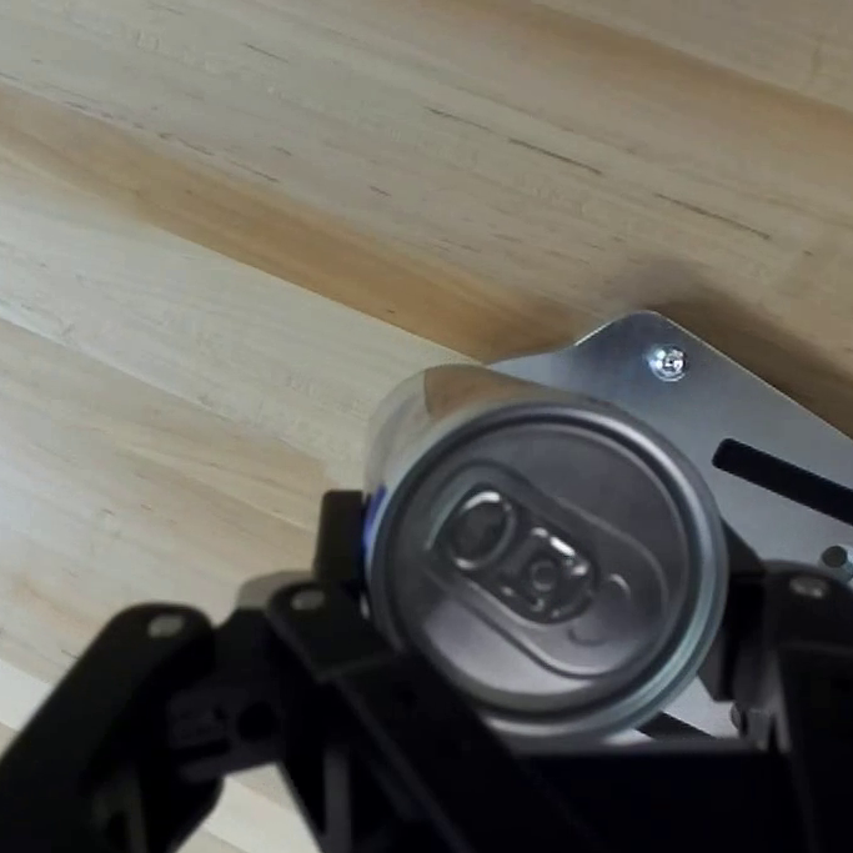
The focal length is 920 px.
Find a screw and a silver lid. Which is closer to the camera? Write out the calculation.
Screw: pixel (666, 360), depth ≈ 34.9 cm
Silver lid: pixel (550, 535), depth ≈ 15.1 cm
Depths: 15.1 < 34.9
Closer: silver lid
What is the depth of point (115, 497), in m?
0.440
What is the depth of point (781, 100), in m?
0.339
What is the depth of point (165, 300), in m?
0.414
